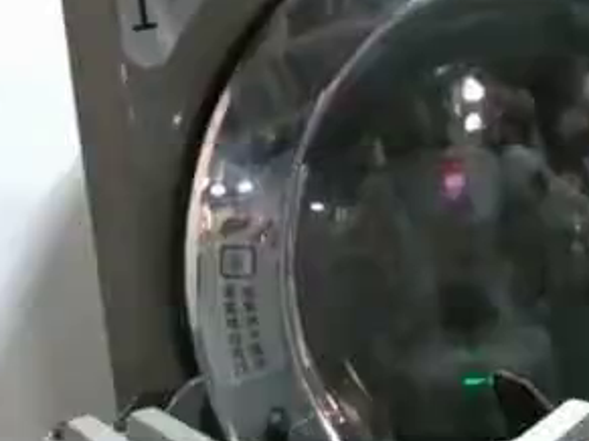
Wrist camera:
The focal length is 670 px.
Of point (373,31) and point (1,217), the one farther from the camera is point (1,217).
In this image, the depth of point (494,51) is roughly fifty centimetres.
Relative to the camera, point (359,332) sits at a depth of fifty centimetres.
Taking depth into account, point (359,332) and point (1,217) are ninety-one centimetres apart.
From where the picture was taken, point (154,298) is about forty-nine centimetres away.
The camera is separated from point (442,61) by forty-nine centimetres.
